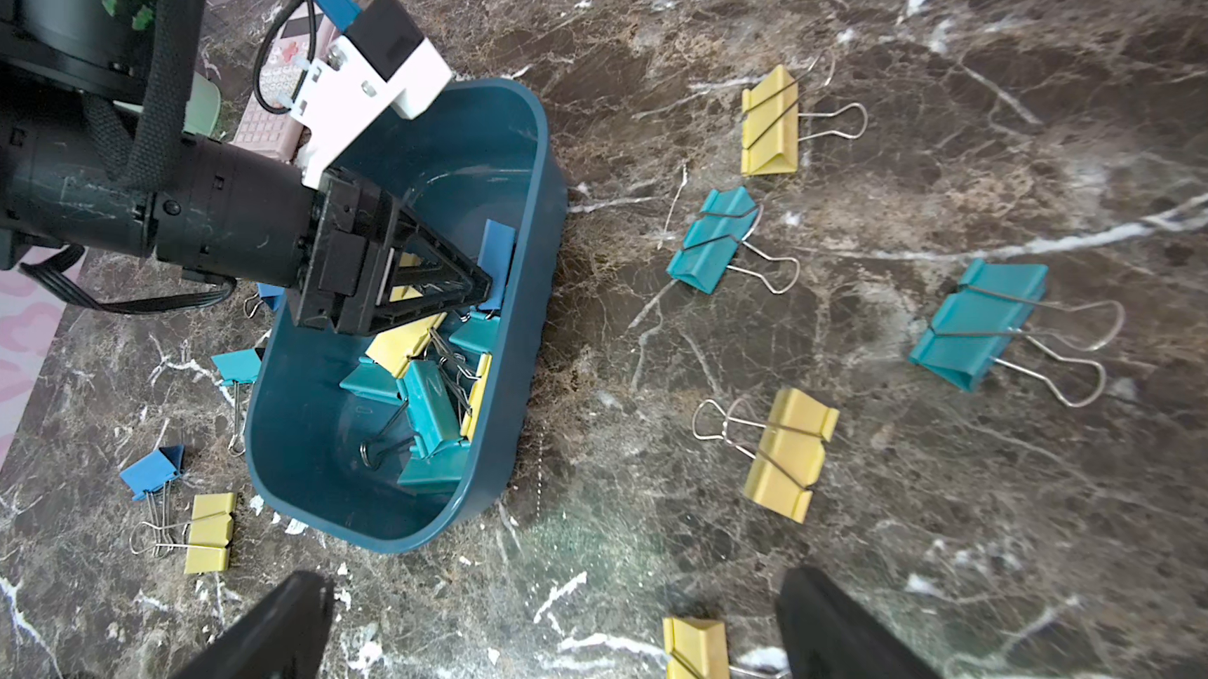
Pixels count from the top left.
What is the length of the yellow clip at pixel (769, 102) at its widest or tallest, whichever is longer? 2.0 in.
